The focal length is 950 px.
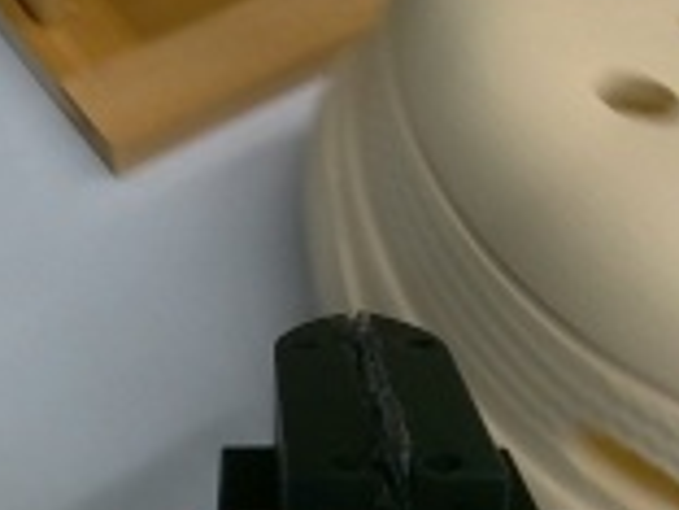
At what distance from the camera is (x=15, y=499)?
0.149 m

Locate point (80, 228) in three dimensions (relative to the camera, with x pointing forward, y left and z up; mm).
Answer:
(179, 50, 5)

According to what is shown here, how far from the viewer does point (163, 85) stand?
0.614 ft

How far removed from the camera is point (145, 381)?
0.533 feet

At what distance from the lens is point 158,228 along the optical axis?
18.0cm

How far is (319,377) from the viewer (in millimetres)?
93

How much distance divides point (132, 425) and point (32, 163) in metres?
0.061

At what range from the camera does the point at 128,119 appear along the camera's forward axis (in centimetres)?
18.2

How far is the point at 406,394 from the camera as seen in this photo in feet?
0.295

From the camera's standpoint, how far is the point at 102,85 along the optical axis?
185 millimetres

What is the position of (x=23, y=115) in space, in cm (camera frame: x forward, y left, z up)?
(19.3, 6.5, 2.8)

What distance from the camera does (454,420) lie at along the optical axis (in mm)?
86

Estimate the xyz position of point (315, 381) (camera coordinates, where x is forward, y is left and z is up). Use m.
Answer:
(0.092, 0.002, -0.012)
